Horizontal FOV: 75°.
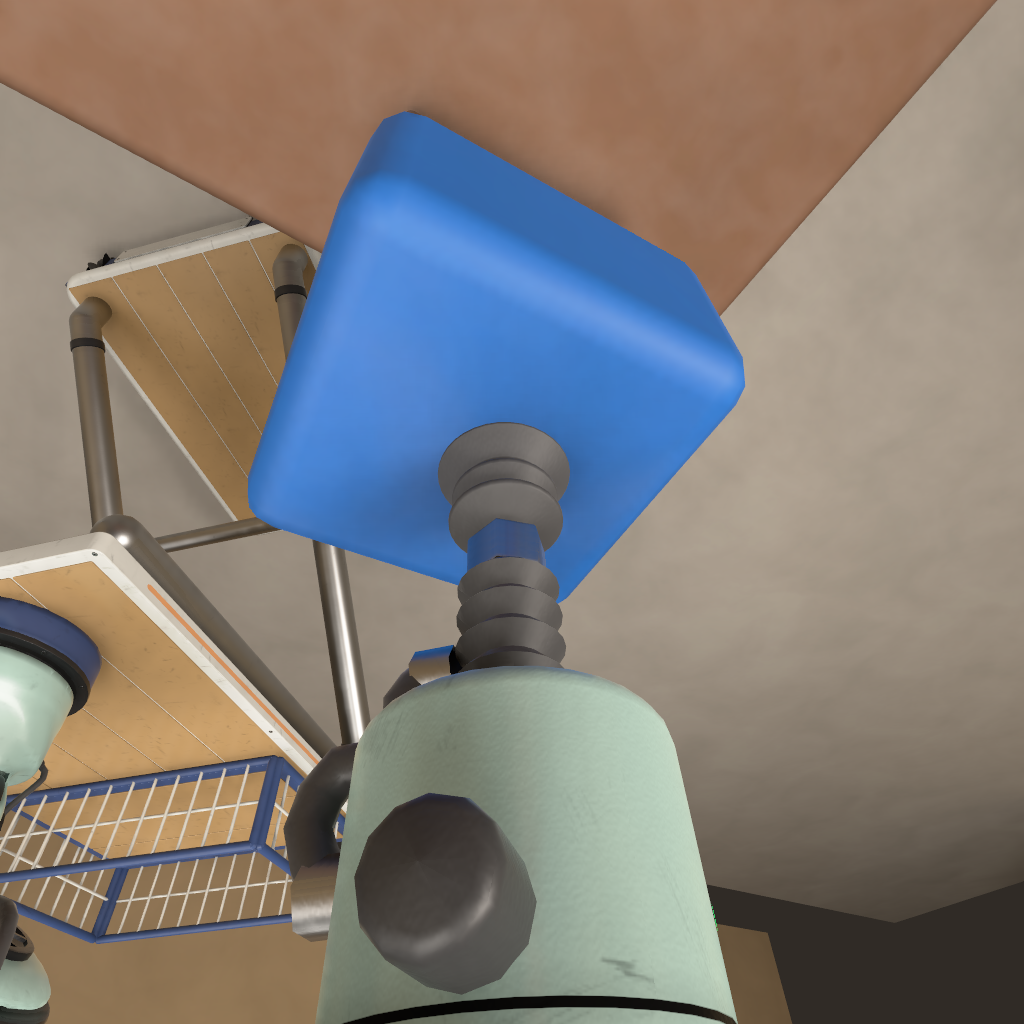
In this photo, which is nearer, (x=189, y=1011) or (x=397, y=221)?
(x=397, y=221)

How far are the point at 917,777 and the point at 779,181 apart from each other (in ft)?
11.603

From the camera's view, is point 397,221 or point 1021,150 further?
point 1021,150

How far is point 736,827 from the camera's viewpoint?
357.1 centimetres

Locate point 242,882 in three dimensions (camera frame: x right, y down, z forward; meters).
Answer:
(-1.373, 1.888, 3.372)

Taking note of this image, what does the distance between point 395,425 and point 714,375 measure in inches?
2.20

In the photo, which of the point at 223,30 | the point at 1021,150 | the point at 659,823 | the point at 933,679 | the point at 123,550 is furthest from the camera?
the point at 933,679

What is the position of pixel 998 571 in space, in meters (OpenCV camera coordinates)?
(1.595, 0.195, 2.169)

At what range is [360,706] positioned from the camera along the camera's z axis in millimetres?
1114

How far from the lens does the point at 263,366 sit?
4.638ft

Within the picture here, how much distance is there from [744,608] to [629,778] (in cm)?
235.4

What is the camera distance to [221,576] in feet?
6.806

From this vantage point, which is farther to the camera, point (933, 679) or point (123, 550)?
point (933, 679)

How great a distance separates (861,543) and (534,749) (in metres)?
2.270

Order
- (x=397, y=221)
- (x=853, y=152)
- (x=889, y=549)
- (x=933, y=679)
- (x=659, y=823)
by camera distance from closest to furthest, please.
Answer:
(x=659, y=823)
(x=397, y=221)
(x=853, y=152)
(x=889, y=549)
(x=933, y=679)

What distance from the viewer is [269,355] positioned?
1396 millimetres

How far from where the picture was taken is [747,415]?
5.615 feet

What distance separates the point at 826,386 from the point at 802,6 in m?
1.308

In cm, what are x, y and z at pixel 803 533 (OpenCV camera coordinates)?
(88.9, 6.6, 201.9)

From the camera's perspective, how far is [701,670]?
251.7 centimetres

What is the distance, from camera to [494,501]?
110 millimetres

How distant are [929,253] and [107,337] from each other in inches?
68.76

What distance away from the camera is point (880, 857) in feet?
12.956
